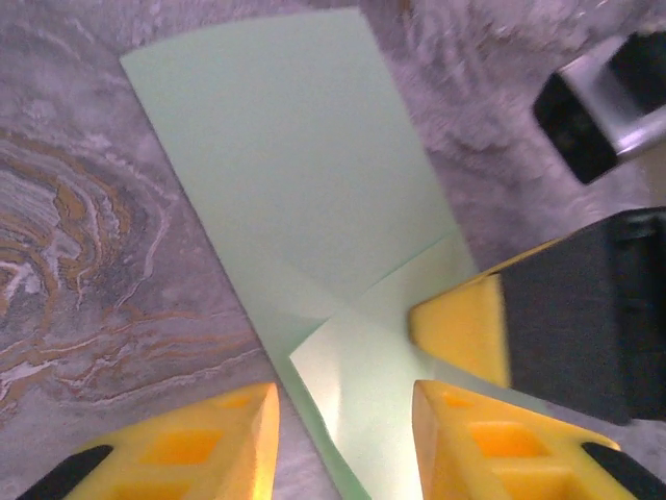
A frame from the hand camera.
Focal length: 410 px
range the surface at column 650, row 54 to the paper located at column 292, row 167 ... 120 millimeters
camera-to-surface at column 373, row 101 distance ... 165 millimeters
distance between the surface at column 459, row 336 and the surface at column 207, row 108 ... 112 millimeters
